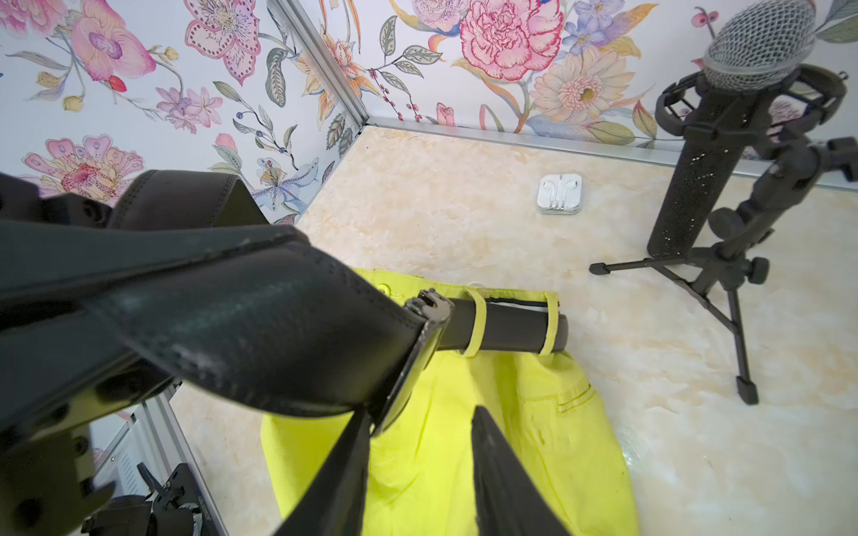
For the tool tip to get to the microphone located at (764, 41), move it 21.6 cm to the right, 11.6 cm up and 16.4 cm forward.
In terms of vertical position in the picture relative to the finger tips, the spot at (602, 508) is further down.
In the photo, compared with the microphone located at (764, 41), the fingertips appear lower.
